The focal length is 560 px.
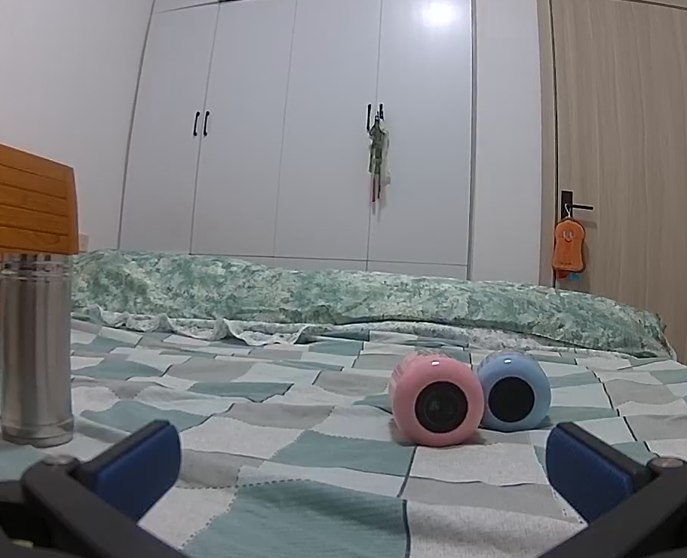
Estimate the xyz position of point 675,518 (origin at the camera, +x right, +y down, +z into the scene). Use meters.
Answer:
(0.050, 0.036, 0.069)

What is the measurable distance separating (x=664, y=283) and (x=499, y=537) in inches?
91.28

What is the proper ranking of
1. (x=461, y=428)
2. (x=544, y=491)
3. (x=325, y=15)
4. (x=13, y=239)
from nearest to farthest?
(x=544, y=491)
(x=461, y=428)
(x=13, y=239)
(x=325, y=15)

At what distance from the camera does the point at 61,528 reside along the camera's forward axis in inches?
2.75

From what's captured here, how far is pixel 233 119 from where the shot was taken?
262.8 centimetres

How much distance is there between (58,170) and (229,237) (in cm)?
86.7

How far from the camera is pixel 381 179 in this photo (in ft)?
8.025

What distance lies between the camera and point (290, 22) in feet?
8.483

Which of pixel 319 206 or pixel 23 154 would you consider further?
pixel 319 206

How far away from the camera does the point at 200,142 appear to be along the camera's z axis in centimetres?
266.6

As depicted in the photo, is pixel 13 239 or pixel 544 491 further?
pixel 13 239

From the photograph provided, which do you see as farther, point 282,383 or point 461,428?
point 282,383

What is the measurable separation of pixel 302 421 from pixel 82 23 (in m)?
2.521

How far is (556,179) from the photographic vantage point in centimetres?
227.1

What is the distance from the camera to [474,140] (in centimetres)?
236.1

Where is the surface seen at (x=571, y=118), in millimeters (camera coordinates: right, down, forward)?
(1002, -715, 2265)

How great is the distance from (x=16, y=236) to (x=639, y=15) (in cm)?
290.1

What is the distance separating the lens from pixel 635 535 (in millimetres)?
64

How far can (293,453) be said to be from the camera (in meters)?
0.423

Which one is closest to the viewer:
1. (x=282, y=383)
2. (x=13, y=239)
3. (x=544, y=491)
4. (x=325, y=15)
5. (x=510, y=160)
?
(x=544, y=491)

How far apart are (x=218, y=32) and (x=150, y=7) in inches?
20.47

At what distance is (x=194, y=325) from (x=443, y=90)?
170.4 centimetres

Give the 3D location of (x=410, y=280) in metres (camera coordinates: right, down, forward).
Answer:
(0.155, 0.004, 1.296)
